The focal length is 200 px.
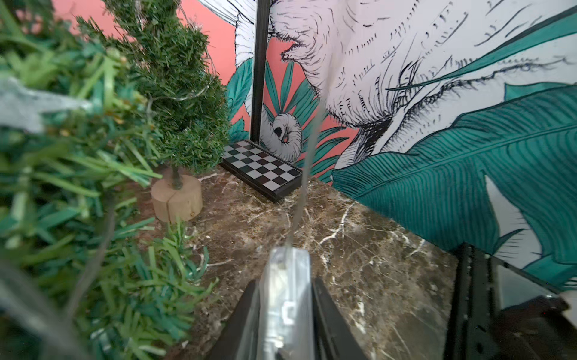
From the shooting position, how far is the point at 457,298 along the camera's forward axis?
355mm

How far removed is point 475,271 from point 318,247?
1.054 feet

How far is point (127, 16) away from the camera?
253 millimetres

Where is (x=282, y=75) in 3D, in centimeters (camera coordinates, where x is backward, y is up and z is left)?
(-69.4, 32.1, 0.5)

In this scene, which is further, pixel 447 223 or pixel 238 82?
pixel 238 82

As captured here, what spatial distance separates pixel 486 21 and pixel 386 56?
6.52 inches

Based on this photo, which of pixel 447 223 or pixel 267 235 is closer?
pixel 267 235

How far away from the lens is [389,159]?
1.751 feet

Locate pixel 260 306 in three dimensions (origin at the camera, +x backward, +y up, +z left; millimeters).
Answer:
(-83, -50, 9)

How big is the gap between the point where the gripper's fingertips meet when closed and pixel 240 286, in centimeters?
26.2

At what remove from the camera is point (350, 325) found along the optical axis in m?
0.296

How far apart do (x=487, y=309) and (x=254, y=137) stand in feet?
2.577

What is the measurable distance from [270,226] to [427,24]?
1.652ft

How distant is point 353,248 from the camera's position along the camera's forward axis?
0.416 m

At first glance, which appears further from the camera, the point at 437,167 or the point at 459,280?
the point at 437,167

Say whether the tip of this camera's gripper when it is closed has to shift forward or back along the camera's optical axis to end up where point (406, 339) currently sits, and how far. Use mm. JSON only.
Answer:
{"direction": "forward", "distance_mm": 196}

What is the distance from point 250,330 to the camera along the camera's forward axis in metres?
0.071

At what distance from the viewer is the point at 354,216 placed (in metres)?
0.501

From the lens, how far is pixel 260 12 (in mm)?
652

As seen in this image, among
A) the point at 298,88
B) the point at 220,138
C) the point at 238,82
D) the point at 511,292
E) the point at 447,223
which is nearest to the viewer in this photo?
the point at 220,138

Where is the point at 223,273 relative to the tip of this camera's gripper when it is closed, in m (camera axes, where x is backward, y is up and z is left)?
(-0.239, -0.102, 0.099)

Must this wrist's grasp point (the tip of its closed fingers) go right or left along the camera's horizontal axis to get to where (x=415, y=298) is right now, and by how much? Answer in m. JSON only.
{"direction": "right", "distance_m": 0.226}

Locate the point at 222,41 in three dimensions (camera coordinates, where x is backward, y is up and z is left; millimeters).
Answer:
(-620, 384, 187)

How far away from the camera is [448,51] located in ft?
1.306

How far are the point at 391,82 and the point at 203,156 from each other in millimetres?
452

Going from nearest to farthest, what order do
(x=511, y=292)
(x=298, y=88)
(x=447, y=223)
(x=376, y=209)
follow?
(x=511, y=292) < (x=447, y=223) < (x=376, y=209) < (x=298, y=88)

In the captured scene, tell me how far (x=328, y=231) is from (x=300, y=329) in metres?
0.386
